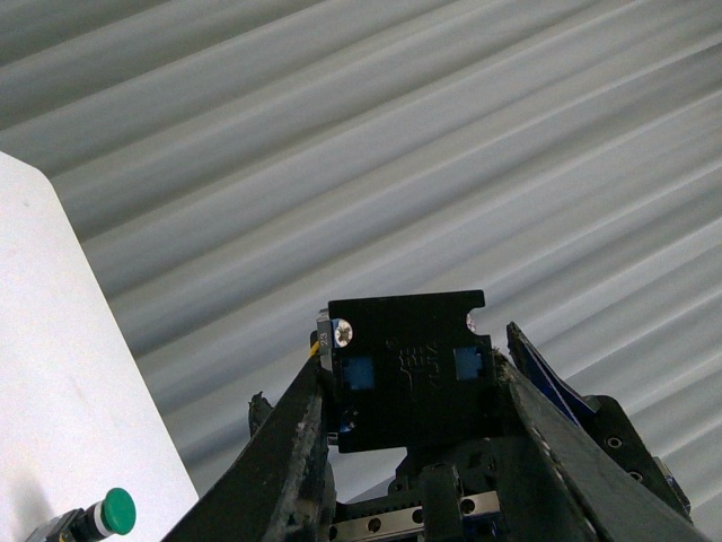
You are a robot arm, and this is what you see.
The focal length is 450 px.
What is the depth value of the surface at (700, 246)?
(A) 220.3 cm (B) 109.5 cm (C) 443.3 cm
(B) 109.5 cm
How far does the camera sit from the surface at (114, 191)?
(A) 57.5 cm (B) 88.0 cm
(B) 88.0 cm
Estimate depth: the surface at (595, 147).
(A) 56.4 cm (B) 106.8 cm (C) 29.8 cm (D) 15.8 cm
(B) 106.8 cm
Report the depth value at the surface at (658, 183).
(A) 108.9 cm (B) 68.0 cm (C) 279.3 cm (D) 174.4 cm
(A) 108.9 cm
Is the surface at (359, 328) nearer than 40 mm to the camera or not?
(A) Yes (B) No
(B) No
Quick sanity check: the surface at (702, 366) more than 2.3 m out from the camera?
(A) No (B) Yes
(A) No
